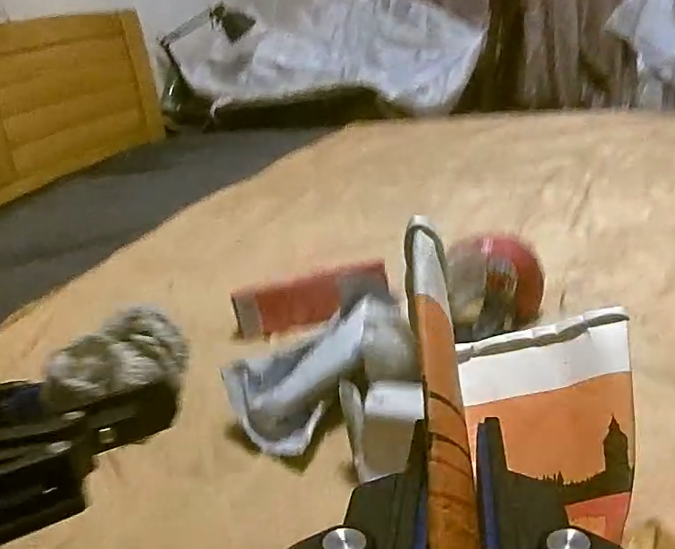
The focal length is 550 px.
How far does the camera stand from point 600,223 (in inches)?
22.40

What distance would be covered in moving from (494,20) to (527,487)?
2.358 m

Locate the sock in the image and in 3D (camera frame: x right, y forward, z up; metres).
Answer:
(118, 358), at (-0.075, 0.173, -0.027)

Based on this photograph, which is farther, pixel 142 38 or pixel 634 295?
pixel 142 38

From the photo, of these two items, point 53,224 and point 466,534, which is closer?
point 466,534

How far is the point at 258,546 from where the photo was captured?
250mm

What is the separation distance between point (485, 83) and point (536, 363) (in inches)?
89.49

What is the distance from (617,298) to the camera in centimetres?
40.5

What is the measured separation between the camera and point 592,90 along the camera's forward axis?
7.363ft

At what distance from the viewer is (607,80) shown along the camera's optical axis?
2.154 meters

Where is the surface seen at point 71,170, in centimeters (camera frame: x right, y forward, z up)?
(-88.2, 162.2, 33.4)

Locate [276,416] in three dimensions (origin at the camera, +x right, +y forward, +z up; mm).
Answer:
(-38, 318, -83)

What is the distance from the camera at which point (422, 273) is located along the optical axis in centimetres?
12.2

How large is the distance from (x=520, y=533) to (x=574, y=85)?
258.8 cm

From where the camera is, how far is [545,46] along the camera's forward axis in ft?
7.336

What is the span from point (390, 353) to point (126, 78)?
1.860 metres

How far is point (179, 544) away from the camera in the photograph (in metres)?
0.258

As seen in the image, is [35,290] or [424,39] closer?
[35,290]
